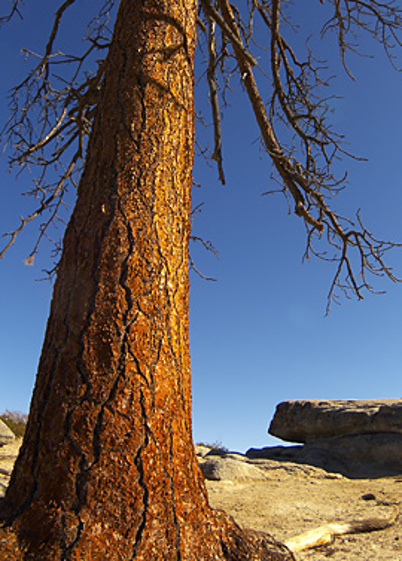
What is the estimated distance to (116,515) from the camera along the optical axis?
358 centimetres

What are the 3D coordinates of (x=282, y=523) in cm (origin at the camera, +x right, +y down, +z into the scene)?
(71, 205, 638)

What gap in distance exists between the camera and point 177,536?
3.71 m

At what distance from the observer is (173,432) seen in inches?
153

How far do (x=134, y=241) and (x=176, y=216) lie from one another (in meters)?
0.36

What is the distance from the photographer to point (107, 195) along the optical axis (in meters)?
4.03

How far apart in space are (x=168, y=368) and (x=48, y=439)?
71cm

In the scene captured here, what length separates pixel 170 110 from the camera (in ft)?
14.0

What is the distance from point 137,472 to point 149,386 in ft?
1.38

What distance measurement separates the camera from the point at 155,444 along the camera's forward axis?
377cm

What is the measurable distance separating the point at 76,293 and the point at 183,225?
783 mm

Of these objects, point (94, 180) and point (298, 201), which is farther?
point (298, 201)

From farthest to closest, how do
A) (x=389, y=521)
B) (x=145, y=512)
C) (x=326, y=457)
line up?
1. (x=326, y=457)
2. (x=389, y=521)
3. (x=145, y=512)

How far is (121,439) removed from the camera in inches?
146

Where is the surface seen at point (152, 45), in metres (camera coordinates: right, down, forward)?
(-0.32, -1.52, 4.30)

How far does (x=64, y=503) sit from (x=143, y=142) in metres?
2.00

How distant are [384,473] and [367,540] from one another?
390cm

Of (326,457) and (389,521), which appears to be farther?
(326,457)

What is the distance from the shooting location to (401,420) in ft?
31.4

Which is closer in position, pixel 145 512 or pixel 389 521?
pixel 145 512

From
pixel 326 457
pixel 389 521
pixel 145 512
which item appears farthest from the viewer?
pixel 326 457

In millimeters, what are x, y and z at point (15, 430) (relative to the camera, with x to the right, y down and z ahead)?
(-3394, 2674, 13399)

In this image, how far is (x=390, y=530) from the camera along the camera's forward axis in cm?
585
